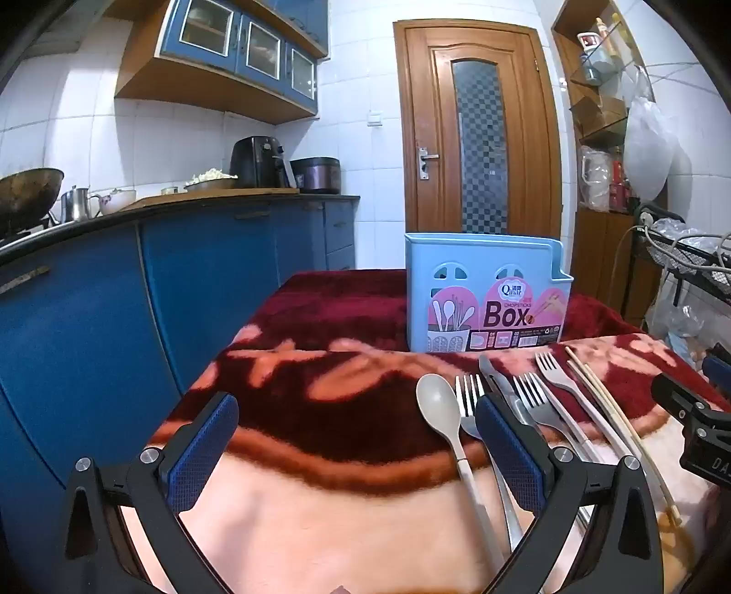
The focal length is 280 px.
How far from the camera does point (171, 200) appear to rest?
1.449 ft

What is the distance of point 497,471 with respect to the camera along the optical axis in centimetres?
13.3

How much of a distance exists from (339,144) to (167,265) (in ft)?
4.201

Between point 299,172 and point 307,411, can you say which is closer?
point 307,411

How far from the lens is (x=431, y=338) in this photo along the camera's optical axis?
0.272 meters

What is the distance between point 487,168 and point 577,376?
4.547 ft

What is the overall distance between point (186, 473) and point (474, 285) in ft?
0.835

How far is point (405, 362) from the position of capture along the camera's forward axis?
0.828ft

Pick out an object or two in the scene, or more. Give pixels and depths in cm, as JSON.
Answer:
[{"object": "white fork", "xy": [554, 371], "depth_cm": 21.2}, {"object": "beige spoon", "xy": [441, 411], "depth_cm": 17.7}, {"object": "metal knife", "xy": [499, 383], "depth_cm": 20.4}]

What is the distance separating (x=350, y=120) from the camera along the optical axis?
132.5 cm

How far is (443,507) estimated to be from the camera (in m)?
0.117

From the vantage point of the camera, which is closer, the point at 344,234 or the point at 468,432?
the point at 468,432

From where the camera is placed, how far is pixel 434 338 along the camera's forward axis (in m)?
0.271

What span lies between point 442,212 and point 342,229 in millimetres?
531

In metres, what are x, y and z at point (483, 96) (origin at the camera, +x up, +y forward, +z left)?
(1.149, 1.064, -0.656)

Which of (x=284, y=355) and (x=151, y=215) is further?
(x=151, y=215)

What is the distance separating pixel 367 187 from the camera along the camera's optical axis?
57.18 inches

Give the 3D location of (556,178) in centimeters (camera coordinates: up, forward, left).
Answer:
(70.5, 109.3, -103.7)
